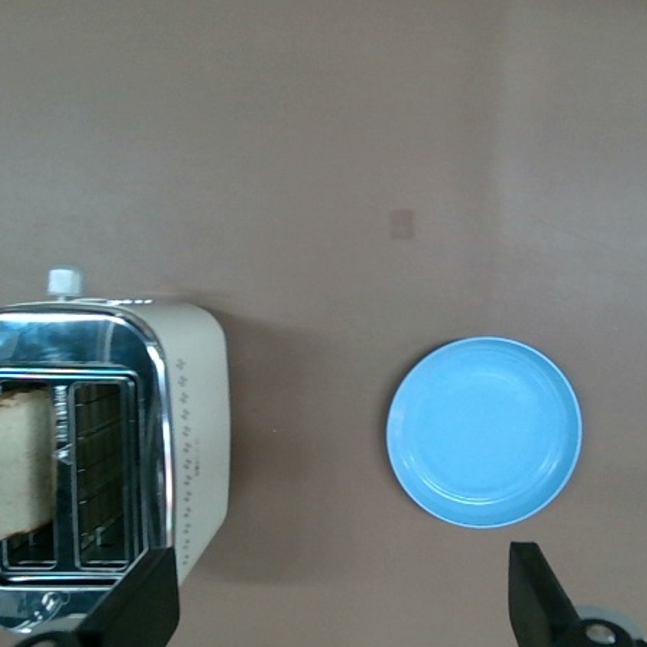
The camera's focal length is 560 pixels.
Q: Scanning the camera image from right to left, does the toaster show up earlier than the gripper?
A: no
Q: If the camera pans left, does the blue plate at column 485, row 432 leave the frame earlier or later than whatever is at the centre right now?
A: earlier
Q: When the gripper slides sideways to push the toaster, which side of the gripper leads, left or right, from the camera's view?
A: left
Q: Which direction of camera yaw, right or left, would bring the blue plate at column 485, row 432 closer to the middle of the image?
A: right
